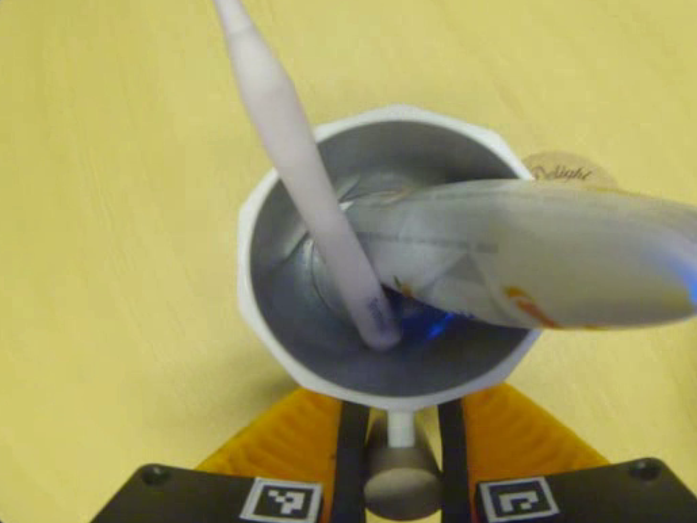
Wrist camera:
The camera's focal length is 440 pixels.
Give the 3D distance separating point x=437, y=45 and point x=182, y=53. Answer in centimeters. 19.2
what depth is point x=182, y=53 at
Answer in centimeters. 27.6
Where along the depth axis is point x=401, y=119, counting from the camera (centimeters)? 10.6
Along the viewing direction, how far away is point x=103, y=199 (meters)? 0.268
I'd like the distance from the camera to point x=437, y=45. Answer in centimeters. 25.0
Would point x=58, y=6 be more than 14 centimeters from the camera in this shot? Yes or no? Yes.
